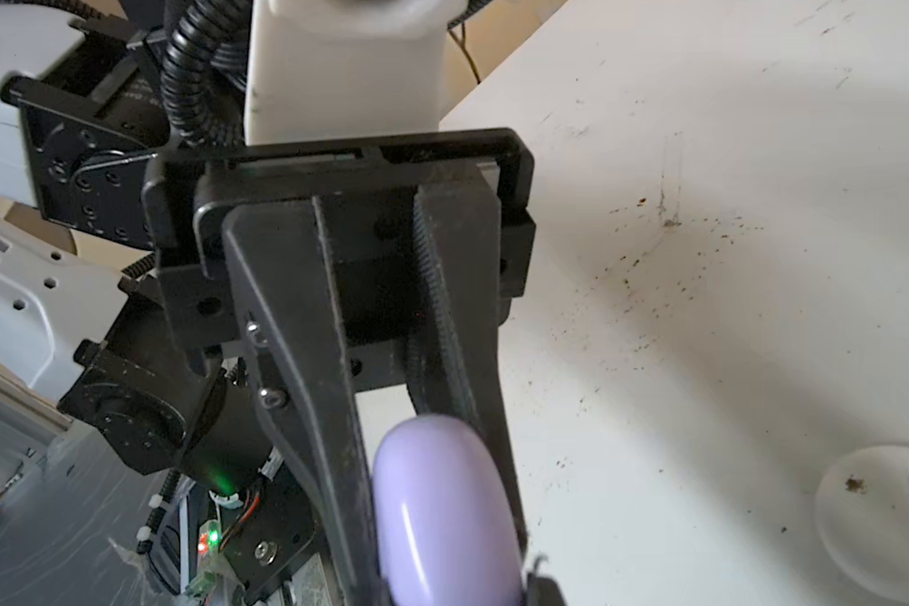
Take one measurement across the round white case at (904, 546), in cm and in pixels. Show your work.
True span ≈ 5.2 cm
Opposite edges: (904, 446), (904, 602)
Span in pixels = 602 - 446 = 156 px
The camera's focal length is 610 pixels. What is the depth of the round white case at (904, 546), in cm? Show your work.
Distance from the camera = focal length * true span / span in pixels = 610 * 5.2 / 156 = 20.3 cm
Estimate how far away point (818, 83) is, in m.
0.36
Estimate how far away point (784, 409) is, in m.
0.26
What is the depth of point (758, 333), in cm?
29.0
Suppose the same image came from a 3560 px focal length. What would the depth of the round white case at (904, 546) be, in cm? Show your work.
Distance from the camera = focal length * true span / span in pixels = 3560 * 5.2 / 156 = 118.7 cm
